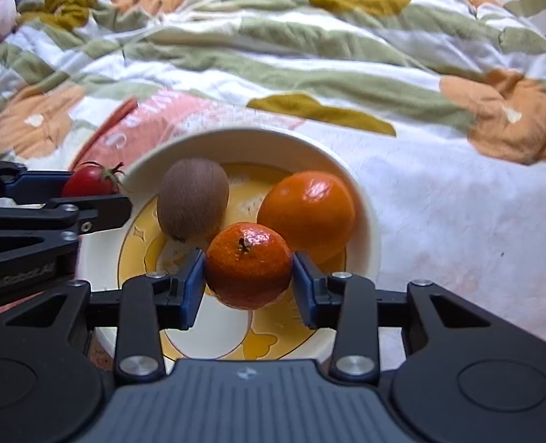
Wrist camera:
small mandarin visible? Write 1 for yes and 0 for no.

1

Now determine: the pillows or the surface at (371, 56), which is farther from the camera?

not in this picture

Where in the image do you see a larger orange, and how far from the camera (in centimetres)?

(307, 214), 21.1 centimetres

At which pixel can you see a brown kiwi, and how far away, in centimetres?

(193, 197), 24.1 centimetres

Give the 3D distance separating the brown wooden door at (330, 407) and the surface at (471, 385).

no brown wooden door in this image

